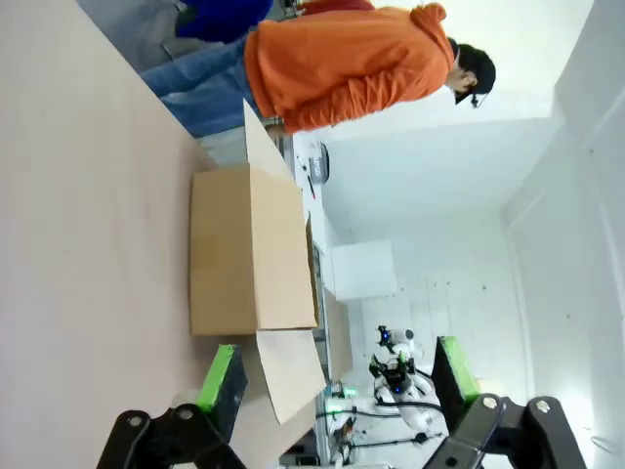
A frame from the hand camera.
> Along the viewing direction, how far away is pixel (302, 176)?
Looks like 4.7 feet.
> Find the depth of the box at (248, 248).
I'd say 1.6 feet.
> Pixel (95, 365) or pixel (500, 284), farther from camera?
It would be pixel (500, 284).
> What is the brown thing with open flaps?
It is an open cardboard box.
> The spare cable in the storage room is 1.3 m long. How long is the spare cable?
1.3 m
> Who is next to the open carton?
A person in an orange hoodie
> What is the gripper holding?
Nothing
